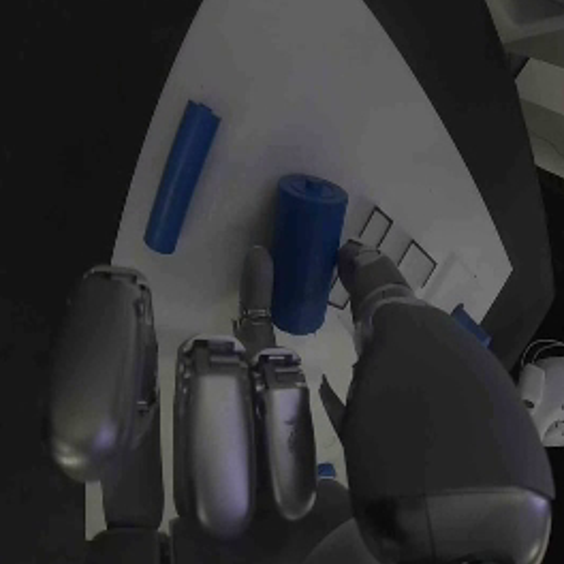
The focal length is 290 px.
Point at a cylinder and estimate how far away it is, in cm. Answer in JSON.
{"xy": [310, 210], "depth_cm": 11.5}
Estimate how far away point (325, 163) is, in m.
0.14
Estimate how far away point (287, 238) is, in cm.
12.3
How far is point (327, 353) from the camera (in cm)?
21.8
